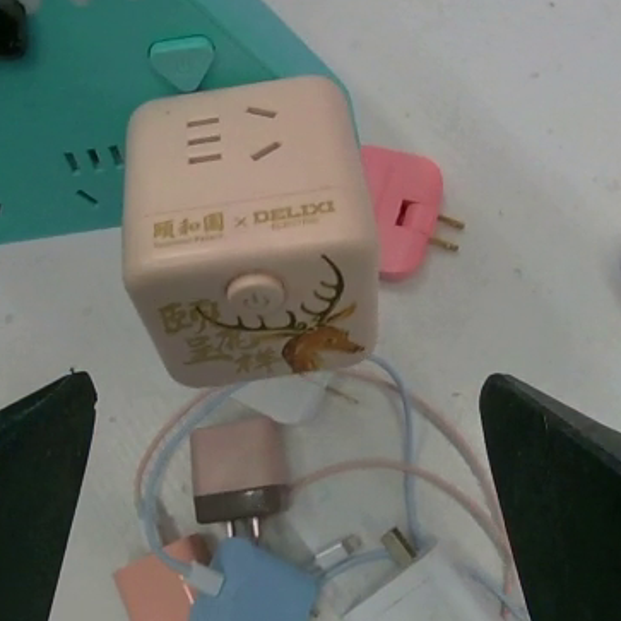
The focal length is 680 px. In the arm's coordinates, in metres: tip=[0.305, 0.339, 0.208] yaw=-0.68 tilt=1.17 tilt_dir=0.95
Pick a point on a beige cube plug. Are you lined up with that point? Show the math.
Beige cube plug: at (250, 235)
Going straight down, the gripper lands at: (344, 458)
Error right in the image ≈ -0.004 m
Error up in the image ≈ 0.029 m
Image right, in the arm's axes = (cos(yaw), sin(yaw)) = (cos(-0.68), sin(-0.68)) = (0.778, -0.629)
Image up, in the arm's axes = (-sin(yaw), cos(yaw)) = (0.629, 0.778)
Move = error right × image right + error up × image up = -0.004 × (0.778, -0.629) + 0.029 × (0.629, 0.778) = (0.015, 0.025) m
Goal = tip + move = (0.305, 0.339) + (0.015, 0.025) = (0.320, 0.364) m
Length of the move = √(0.015² + 0.025²) = 0.029 m
Lined up (within 0.02 m)? 0.029 ≥ 0.02, so no
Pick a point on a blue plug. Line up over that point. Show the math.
Blue plug: at (262, 608)
Going straight down, the gripper lands at: (344, 458)
Error right in the image ≈ -0.034 m
Error up in the image ≈ -0.065 m
Image right, in the arm's axes = (cos(yaw), sin(yaw)) = (cos(-0.68), sin(-0.68)) = (0.778, -0.629)
Image up, in the arm's axes = (-sin(yaw), cos(yaw)) = (0.629, 0.778)
Move = error right × image right + error up × image up = -0.034 × (0.778, -0.629) + (-0.065) × (0.629, 0.778) = (-0.067, -0.029) m
Goal = tip + move = (0.305, 0.339) + (-0.067, -0.029) = (0.238, 0.310) m
Length of the move = √((-0.067)² + (-0.029)²) = 0.073 m
Already lined up (within 0.02 m)? 0.073 ≥ 0.02, so no
